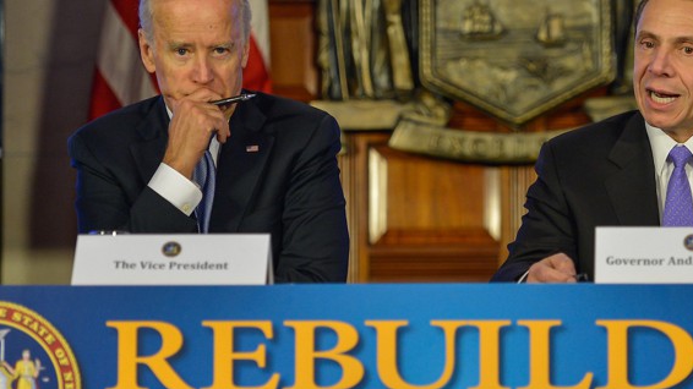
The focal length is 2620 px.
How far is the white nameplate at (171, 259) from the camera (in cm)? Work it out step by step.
Edges: (73, 259), (272, 260)
Real size ~ 22.8 cm
Size in pixels = sqrt((272 - 73)**2 + (260 - 259)**2) = 199 px
Depth = focal length * real size / size in pixels = 2620 * 22.8 / 199 = 300.2 cm
